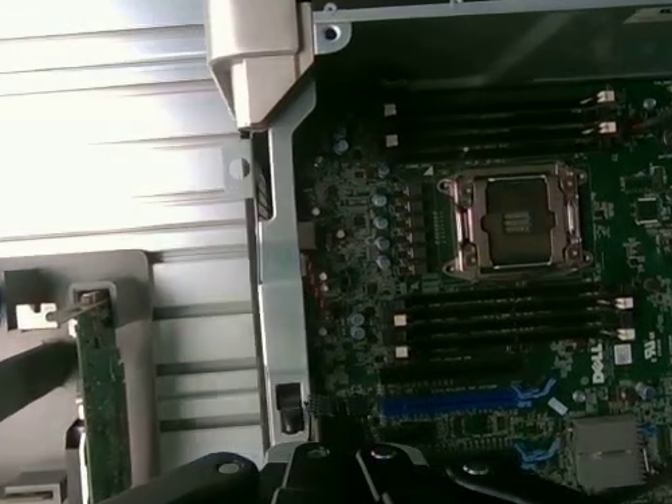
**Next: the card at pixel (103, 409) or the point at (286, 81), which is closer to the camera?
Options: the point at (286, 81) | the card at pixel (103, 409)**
the point at (286, 81)

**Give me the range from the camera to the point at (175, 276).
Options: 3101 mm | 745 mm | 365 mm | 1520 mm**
365 mm

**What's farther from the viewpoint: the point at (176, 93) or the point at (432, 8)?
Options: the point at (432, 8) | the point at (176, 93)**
the point at (176, 93)

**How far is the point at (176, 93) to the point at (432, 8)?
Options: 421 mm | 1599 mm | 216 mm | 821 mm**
216 mm

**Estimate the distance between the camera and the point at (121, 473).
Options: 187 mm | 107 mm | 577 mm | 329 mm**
329 mm

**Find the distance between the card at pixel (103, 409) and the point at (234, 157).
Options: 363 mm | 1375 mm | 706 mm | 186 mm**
186 mm

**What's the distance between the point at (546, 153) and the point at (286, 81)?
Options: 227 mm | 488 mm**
227 mm

